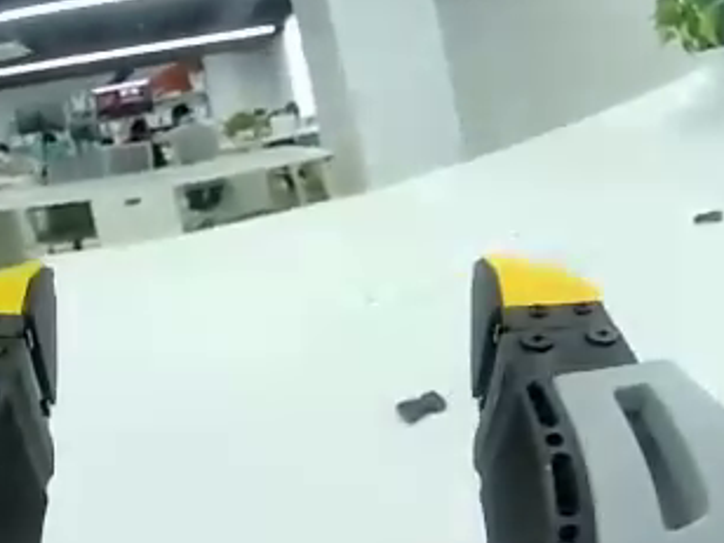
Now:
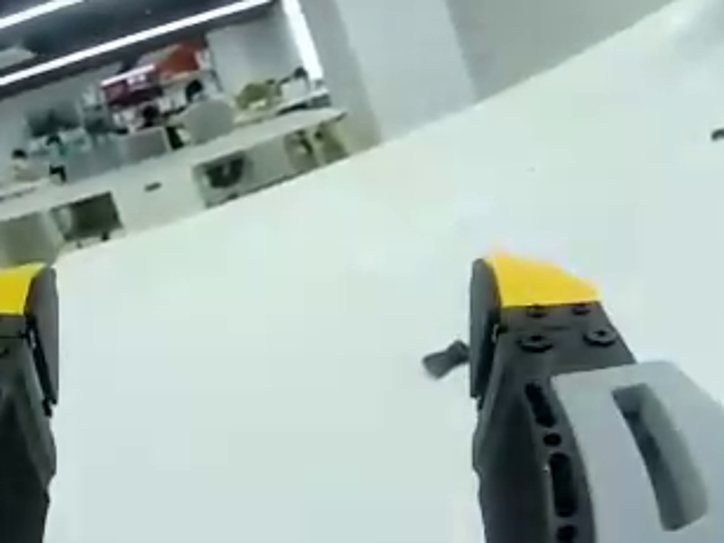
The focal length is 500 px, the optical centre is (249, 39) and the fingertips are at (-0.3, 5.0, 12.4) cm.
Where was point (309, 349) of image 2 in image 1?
[290, 380]
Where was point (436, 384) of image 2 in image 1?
[411, 428]
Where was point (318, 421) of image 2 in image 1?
[297, 450]
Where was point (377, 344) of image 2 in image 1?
[363, 383]
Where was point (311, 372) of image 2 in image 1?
[292, 403]
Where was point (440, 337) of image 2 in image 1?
[419, 383]
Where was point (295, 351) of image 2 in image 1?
[276, 381]
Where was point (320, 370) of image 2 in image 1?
[301, 402]
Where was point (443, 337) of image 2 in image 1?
[416, 387]
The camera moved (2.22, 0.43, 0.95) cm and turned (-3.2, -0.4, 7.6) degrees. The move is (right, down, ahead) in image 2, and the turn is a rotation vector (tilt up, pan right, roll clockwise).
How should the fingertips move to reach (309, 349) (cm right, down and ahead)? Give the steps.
In image 1: (290, 380)
Lens distortion: too large to triangulate
Estimated depth ≈ 31.4 cm
Right of the camera ≈ 4.4 cm
Down from the camera ≈ 22.7 cm
From the fingertips = (right, down, depth) - fingertips = (4.4, 22.7, 31.4) - (-0.3, 5.0, 12.4) = (4.7, 17.7, 19.0) cm
Between the fingers? no
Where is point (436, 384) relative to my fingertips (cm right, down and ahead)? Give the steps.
In image 1: (411, 428)
Lens distortion: too large to triangulate
Estimated depth ≈ 21.9 cm
Right of the camera ≈ 10.6 cm
Down from the camera ≈ 19.6 cm
From the fingertips = (right, down, depth) - fingertips = (10.6, 19.6, 21.9) - (-0.3, 5.0, 12.4) = (10.9, 14.6, 9.5) cm
Between the fingers? no
